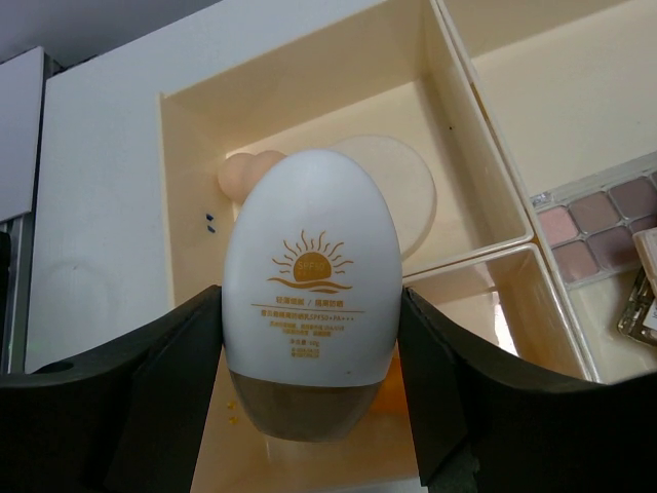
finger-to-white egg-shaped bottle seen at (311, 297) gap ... 2.5 centimetres
